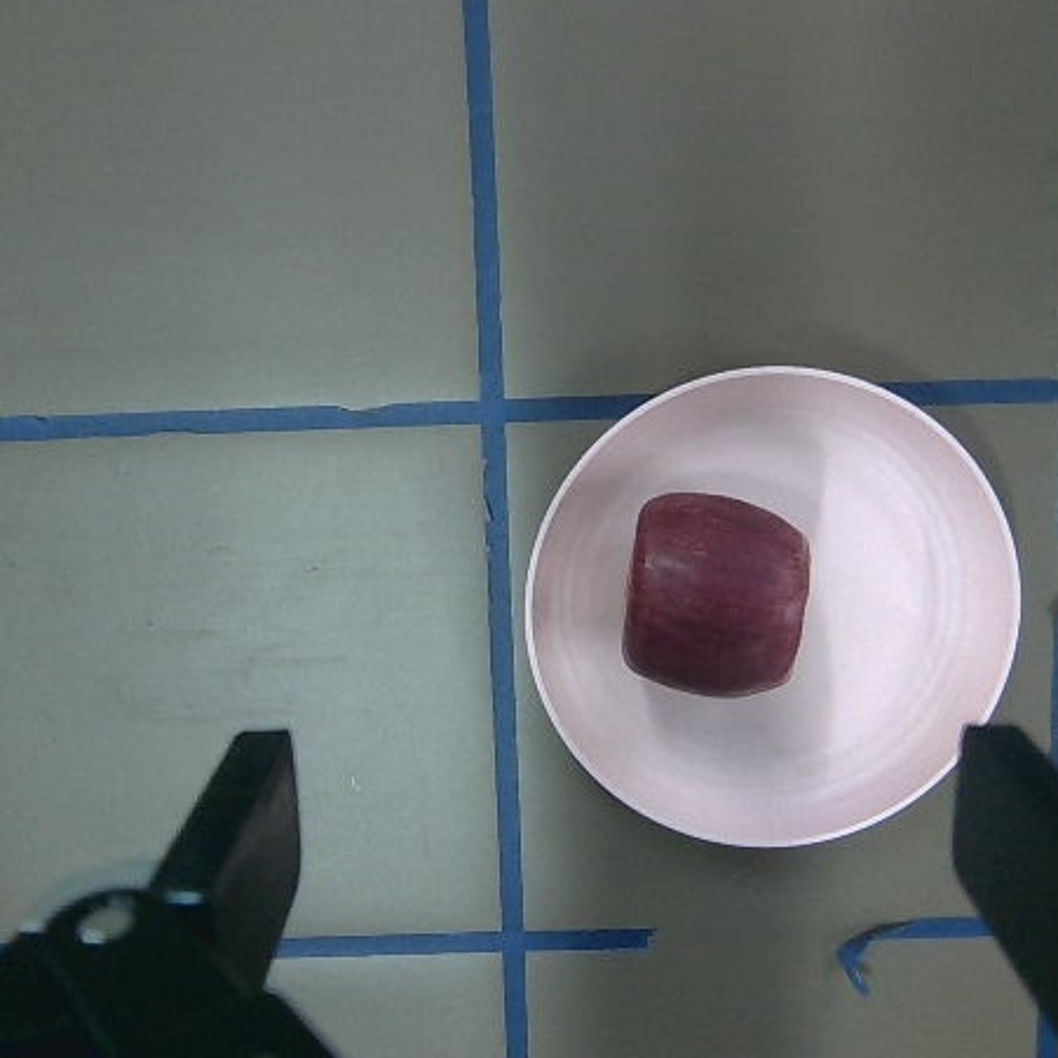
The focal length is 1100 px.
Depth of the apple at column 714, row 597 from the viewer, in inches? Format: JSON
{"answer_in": 15.1}
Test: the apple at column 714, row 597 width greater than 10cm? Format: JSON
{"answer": false}
